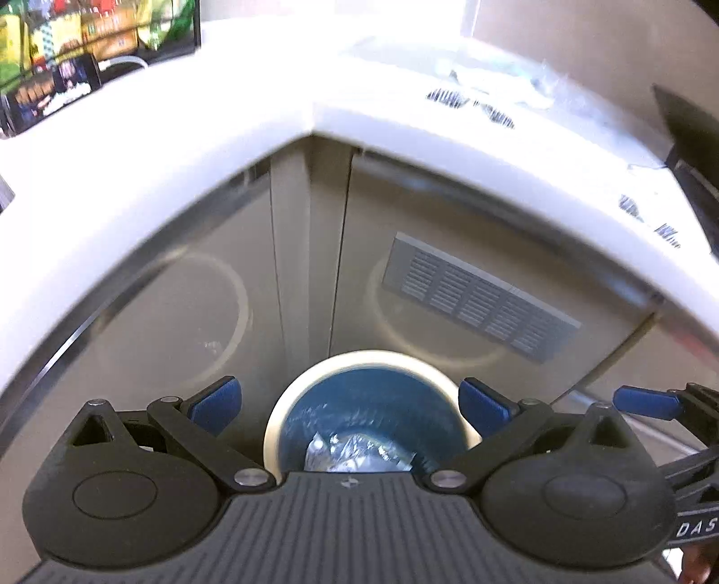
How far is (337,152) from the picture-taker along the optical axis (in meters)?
0.322

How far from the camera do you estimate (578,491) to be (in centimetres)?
4.5

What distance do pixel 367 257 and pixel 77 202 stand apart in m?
0.322

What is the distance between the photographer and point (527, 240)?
286mm

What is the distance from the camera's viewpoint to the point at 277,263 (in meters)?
0.383

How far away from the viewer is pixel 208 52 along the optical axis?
44.4 centimetres

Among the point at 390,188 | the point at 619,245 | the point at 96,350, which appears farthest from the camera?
the point at 390,188

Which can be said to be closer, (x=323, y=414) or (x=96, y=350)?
(x=96, y=350)

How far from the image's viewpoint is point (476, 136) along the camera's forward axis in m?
0.233

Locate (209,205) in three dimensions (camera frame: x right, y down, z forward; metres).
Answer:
(-0.111, -0.074, 0.235)

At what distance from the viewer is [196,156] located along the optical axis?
0.614 ft

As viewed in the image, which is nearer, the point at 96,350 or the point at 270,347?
the point at 96,350

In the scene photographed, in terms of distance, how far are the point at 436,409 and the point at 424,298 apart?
0.204 m

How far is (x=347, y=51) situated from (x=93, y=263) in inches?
16.98

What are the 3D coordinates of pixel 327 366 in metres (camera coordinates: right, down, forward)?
(-0.036, 0.098, 0.483)

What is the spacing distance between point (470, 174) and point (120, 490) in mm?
290

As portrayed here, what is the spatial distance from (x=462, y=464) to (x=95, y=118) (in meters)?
0.432

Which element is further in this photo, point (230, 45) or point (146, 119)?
point (230, 45)

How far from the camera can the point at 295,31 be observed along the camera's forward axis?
40.8cm

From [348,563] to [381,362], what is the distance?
45.8 cm

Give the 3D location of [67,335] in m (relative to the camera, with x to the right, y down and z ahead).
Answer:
(-0.177, 0.022, 0.149)

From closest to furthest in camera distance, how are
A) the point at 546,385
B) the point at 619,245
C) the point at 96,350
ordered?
the point at 96,350 < the point at 619,245 < the point at 546,385

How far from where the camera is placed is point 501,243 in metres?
0.304
